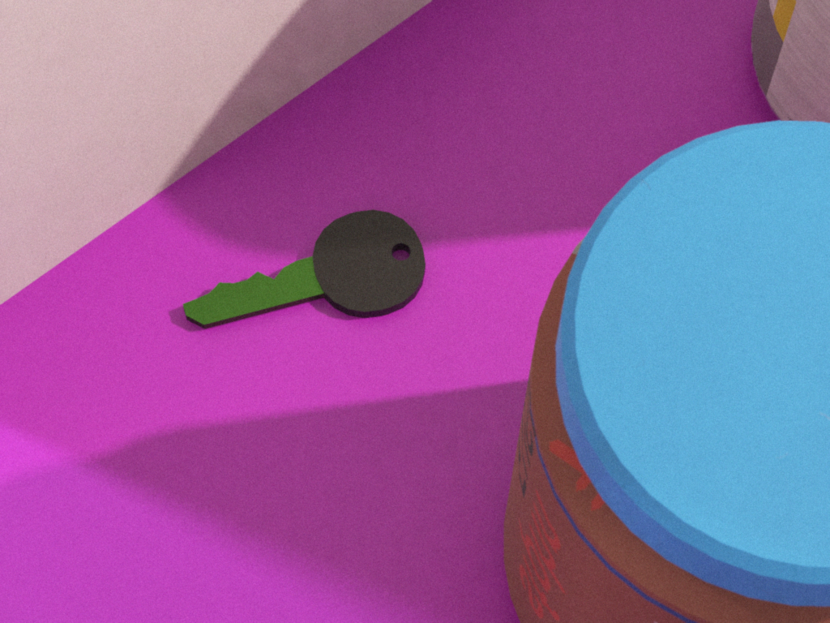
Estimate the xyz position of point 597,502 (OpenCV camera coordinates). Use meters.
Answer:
(0.029, 0.030, 0.359)

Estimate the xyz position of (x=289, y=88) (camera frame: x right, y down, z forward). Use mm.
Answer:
(-27, -47, 487)

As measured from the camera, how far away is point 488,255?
0.48m

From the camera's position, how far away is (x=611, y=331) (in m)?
0.35

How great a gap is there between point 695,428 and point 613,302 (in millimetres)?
24

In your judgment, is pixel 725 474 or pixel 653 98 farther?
pixel 653 98

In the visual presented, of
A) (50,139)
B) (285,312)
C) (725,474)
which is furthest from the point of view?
(285,312)

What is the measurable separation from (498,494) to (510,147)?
0.257 feet

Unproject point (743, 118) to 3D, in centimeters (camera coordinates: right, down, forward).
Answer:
(7.1, -4.2, 49.2)

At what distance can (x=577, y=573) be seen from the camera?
37.8cm

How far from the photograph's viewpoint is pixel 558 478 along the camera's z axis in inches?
14.31

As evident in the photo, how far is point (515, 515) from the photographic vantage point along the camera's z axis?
0.41 m

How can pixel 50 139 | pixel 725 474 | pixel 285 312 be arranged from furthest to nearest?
pixel 285 312 > pixel 50 139 > pixel 725 474

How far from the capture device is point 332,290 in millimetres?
469

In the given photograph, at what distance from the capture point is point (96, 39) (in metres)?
0.42

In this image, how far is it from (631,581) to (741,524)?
0.03 m

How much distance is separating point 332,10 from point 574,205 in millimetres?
65

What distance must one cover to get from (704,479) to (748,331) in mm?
26

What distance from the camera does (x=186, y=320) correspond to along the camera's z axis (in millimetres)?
469

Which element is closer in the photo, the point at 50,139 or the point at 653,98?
the point at 50,139

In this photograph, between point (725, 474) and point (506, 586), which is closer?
point (725, 474)

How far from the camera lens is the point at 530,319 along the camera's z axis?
471 mm

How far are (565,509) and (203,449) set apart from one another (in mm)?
114
